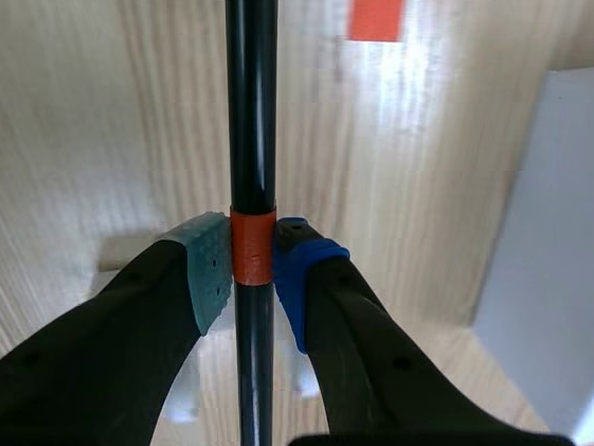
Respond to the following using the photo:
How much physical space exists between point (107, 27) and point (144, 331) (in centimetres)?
10.4

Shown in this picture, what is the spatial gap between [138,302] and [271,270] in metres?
0.044

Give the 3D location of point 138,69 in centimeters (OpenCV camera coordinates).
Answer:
(-5.4, -5.2, 13.9)

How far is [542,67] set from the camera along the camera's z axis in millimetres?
170

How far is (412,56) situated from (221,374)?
0.190 meters

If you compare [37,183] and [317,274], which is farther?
[37,183]

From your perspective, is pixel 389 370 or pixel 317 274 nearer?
pixel 389 370

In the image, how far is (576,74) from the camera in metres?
0.165

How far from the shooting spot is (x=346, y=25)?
145 mm

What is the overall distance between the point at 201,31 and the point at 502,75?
0.395ft

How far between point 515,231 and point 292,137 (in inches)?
4.72

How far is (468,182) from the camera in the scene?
0.643 ft

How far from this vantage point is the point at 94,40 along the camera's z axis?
0.431 ft

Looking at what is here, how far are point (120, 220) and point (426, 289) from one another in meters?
0.163

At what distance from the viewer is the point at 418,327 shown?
0.251m

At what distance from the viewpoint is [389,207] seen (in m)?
0.195

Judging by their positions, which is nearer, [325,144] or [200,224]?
[200,224]

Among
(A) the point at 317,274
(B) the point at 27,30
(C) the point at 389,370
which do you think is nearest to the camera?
(C) the point at 389,370

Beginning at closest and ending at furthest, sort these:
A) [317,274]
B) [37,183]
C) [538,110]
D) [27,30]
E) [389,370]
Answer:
[389,370] < [317,274] < [27,30] < [37,183] < [538,110]

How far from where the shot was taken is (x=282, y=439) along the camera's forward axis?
289mm

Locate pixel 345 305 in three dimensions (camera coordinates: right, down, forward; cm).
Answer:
(0.9, 1.5, 7.6)

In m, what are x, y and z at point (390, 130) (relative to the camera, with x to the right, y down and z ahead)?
(0.039, -0.038, 0.172)

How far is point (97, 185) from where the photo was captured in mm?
159
